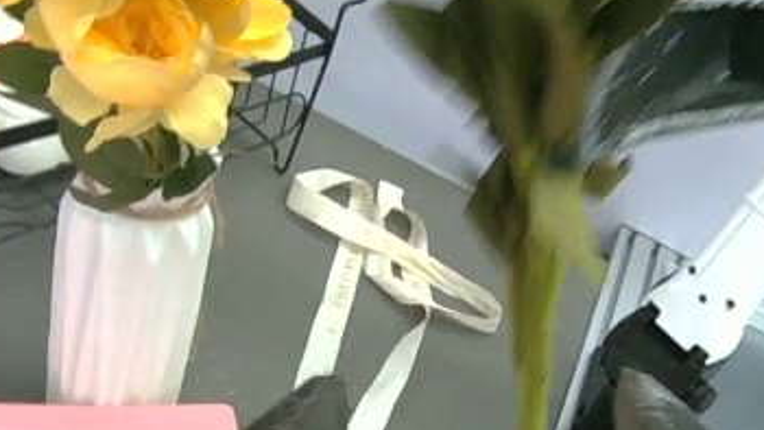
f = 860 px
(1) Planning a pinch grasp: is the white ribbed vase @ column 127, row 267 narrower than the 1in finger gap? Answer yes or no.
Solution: No
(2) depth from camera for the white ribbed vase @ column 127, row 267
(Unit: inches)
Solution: Around 17.4in
